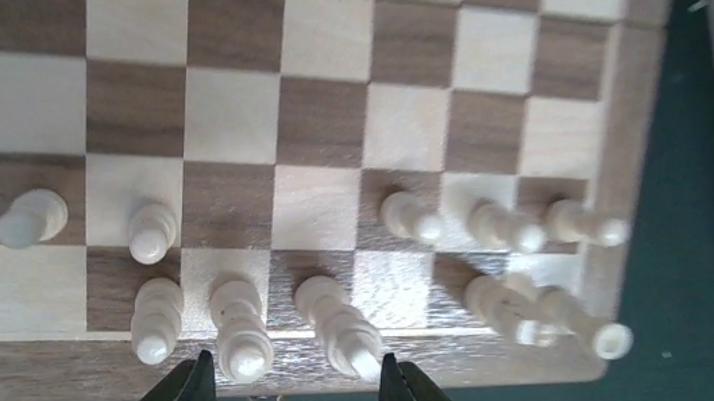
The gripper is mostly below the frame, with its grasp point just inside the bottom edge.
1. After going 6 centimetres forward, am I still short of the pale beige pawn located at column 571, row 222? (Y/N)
Y.
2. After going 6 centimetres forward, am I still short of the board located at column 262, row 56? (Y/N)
Y.
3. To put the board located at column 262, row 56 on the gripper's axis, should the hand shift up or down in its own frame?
Up.
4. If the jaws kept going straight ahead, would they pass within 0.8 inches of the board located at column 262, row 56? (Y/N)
N.
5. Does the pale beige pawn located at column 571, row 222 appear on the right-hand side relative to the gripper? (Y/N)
Y.
